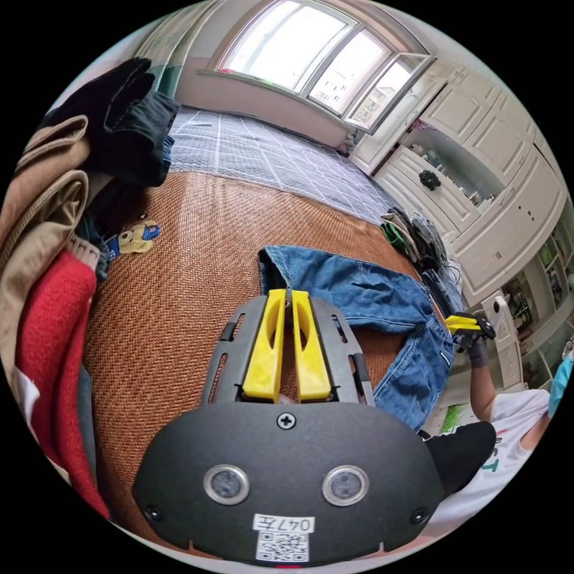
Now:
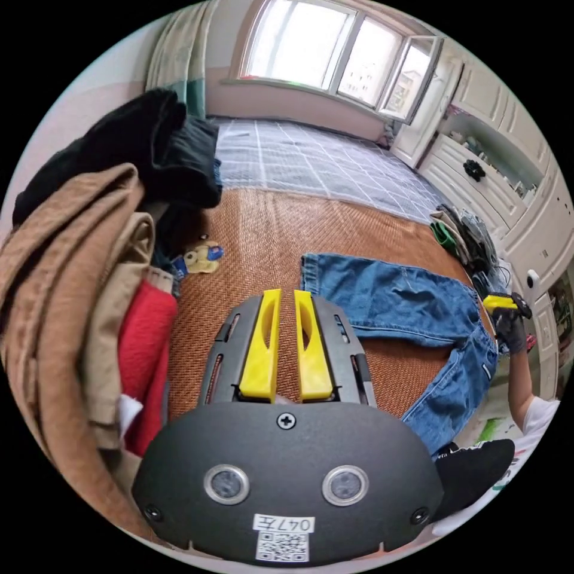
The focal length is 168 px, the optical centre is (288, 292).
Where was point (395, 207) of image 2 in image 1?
[347, 207]
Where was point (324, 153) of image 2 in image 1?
[282, 151]
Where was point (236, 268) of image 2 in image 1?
[172, 248]
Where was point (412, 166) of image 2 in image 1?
[368, 173]
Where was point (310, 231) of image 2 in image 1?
[258, 218]
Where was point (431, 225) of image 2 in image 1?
[382, 226]
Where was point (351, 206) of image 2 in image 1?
[303, 200]
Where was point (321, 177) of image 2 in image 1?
[276, 171]
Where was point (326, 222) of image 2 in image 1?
[276, 211]
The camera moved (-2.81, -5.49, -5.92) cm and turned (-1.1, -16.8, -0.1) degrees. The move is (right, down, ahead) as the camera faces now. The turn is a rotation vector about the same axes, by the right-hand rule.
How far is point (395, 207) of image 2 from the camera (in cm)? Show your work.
Match in image 1: (347, 207)
Lens distortion: too large to triangulate
Depth by eye ≈ 122.1 cm
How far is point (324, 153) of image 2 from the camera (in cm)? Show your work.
Match in image 1: (282, 151)
Lens distortion: too large to triangulate
Depth by eye ≈ 155.4 cm
